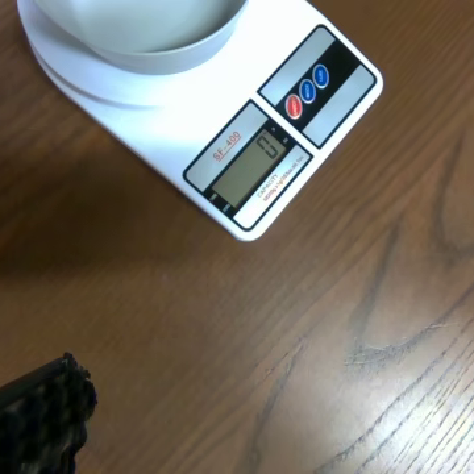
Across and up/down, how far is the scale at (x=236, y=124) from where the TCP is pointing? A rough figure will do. The move is 0.04 m to the left and 0.02 m up.
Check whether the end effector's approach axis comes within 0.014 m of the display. no
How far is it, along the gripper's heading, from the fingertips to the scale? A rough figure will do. 0.20 m.
